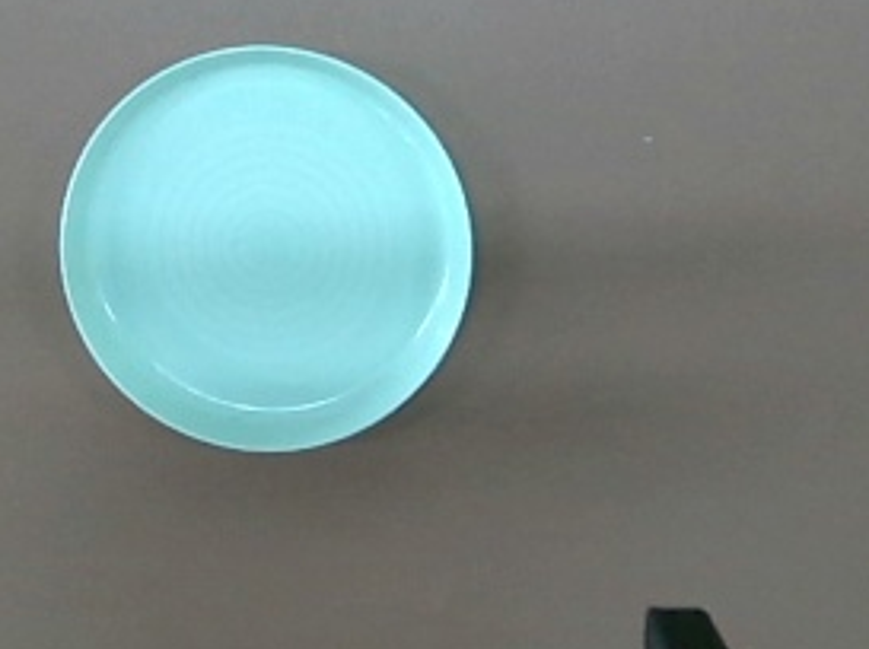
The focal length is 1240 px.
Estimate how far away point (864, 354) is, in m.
0.568
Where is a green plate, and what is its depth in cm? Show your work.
Location: (268, 214)
Opposite edges: (62, 249), (469, 249)
Span in pixels = 469 - 62 = 407 px
Physical span ≈ 18.3 cm
Distance = focal length × physical span / span in pixels = 1240 × 18.3 / 407 = 55.8 cm
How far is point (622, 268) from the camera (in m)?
0.566
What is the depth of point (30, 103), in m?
0.565
